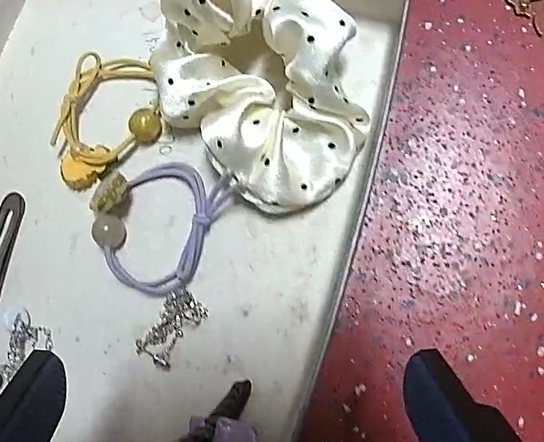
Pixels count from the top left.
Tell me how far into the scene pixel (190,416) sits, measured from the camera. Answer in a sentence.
Relative to the camera, pixel (190,416) sits at a depth of 7.0 in.

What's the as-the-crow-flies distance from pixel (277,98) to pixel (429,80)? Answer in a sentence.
In the real scene, pixel (277,98) and pixel (429,80) are separated by 2.6 in, point to point.

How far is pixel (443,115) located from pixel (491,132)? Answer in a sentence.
distance from pixel (443,115) to pixel (491,132) is roughly 0.8 in

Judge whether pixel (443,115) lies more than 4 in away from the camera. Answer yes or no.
yes

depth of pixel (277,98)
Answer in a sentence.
Pixel (277,98) has a depth from the camera of 7.2 in.

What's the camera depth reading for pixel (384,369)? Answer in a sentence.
The camera is separated from pixel (384,369) by 6.8 in.

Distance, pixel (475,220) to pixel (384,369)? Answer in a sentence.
Pixel (475,220) and pixel (384,369) are 2.6 in apart.

